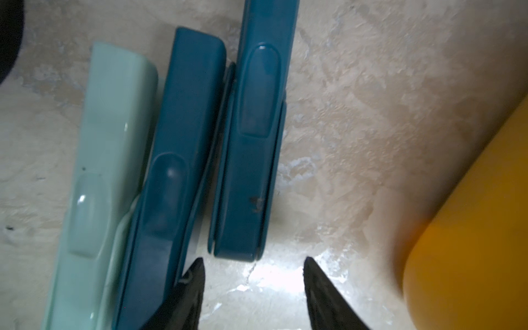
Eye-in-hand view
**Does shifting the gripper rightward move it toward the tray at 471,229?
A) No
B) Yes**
B)

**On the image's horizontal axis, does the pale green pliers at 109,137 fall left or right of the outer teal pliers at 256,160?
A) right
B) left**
B)

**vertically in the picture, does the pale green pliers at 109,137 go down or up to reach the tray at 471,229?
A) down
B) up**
A)

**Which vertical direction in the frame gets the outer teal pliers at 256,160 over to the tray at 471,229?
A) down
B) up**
A)

